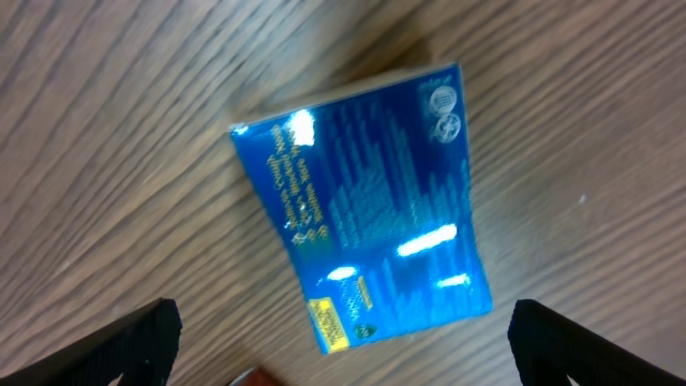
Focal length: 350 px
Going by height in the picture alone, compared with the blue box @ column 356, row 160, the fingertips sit lower.
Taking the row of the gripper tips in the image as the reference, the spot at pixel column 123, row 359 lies below it.
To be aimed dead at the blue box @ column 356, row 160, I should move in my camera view up.
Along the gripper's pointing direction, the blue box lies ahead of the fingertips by 0.05 m.
